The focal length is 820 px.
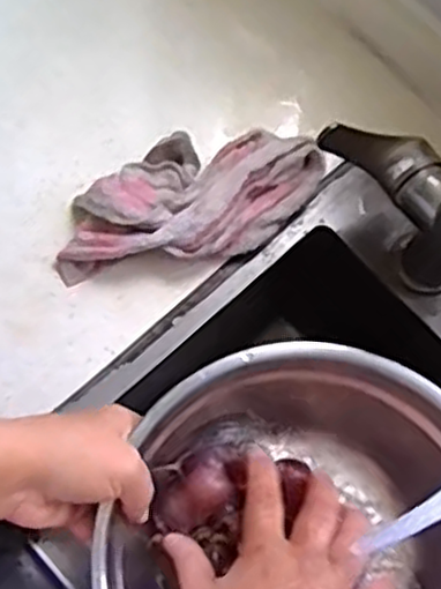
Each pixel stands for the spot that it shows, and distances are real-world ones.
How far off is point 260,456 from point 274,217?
0.618 ft

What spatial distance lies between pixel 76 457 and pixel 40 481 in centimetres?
2.3

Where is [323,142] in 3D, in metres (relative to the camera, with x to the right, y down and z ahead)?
(0.065, -0.096, 0.541)

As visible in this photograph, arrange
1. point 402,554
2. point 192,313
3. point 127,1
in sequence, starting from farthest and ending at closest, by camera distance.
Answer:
point 127,1 → point 192,313 → point 402,554

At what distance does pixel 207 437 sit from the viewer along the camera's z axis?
0.54 metres

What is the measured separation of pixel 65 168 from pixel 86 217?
1.99 inches

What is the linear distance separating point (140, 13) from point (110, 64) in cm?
5.2

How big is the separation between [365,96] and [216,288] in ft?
0.71

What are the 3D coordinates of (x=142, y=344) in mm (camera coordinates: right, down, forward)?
(-58, 37, 607)

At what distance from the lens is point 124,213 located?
1.923ft

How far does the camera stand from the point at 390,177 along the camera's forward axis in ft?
1.88

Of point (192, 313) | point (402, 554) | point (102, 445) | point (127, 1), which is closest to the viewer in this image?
point (102, 445)

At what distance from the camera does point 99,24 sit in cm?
68.0

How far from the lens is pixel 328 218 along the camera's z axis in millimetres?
652

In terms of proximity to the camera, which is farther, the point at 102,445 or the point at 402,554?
the point at 402,554

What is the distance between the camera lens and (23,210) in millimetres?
626

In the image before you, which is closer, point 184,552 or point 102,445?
point 102,445

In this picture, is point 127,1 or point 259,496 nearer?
point 259,496

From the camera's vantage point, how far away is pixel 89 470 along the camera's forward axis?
437 mm

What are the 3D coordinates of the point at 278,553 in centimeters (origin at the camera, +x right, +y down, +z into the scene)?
(3.4, 15.0, 47.6)

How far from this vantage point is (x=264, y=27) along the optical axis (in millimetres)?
705

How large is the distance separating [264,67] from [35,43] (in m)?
0.19

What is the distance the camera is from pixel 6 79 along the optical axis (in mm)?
649
